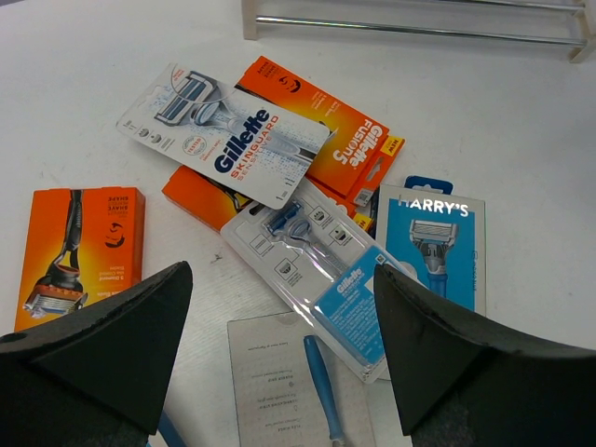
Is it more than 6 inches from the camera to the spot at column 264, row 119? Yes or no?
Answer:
Yes
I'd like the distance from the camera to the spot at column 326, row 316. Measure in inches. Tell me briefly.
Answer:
Around 12.3 inches.
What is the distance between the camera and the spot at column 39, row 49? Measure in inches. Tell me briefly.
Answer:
Approximately 17.2 inches.
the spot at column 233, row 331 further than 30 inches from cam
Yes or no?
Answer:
No
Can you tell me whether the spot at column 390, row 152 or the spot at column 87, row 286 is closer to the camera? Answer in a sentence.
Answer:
The nearer one is the spot at column 87, row 286.
